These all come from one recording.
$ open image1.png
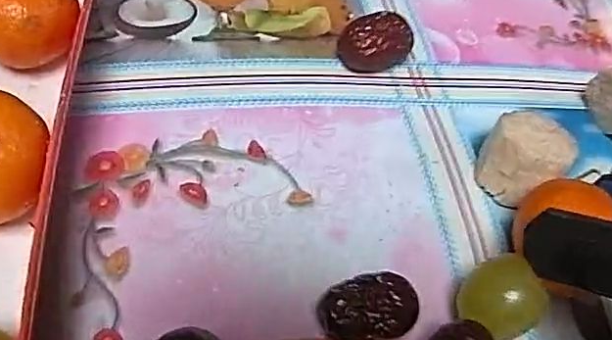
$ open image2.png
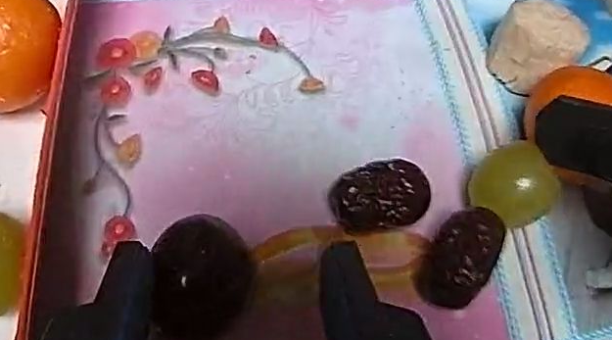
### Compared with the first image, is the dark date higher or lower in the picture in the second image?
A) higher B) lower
A) higher

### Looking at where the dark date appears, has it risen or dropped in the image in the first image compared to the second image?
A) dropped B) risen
A) dropped

